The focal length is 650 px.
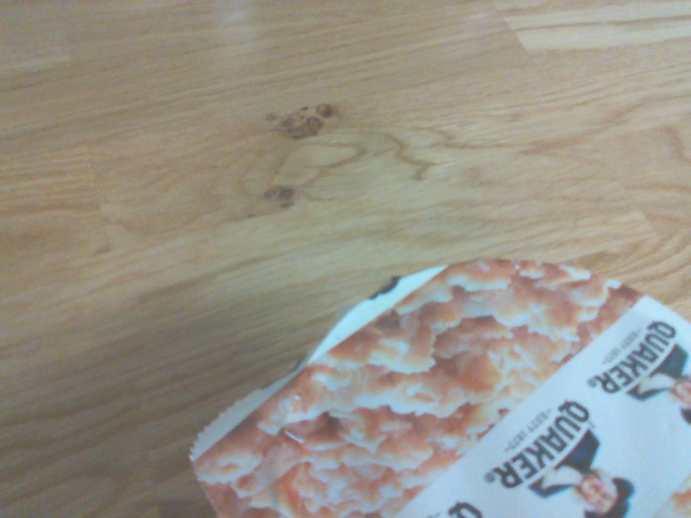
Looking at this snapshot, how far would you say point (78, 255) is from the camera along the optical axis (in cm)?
23.4

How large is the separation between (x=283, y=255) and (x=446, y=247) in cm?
6.3

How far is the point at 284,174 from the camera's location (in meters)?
0.26

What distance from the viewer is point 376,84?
0.30 meters

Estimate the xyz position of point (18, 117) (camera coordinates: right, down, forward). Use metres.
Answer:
(-0.132, -0.055, 0.267)

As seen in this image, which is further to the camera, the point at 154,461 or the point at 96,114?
the point at 96,114

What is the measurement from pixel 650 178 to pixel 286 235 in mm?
158

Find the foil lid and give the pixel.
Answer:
(476,399)

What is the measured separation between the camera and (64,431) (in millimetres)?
200

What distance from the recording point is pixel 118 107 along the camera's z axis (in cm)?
27.5

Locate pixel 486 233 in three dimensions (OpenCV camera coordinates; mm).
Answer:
(55, -8, 257)

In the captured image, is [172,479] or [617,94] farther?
[617,94]

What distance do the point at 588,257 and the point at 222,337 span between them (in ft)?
0.47

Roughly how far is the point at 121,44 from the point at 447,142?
15.2 centimetres

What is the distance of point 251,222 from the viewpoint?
0.817 feet

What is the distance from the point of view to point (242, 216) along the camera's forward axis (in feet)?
0.82

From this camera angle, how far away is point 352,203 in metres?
0.26
